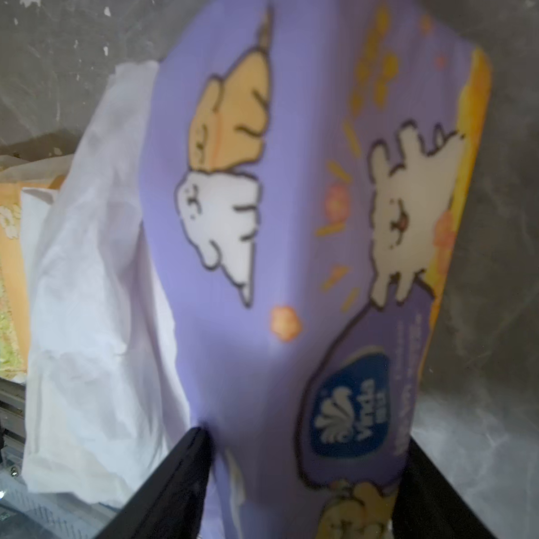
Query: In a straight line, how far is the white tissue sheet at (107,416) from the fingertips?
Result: Something like 7.7cm.
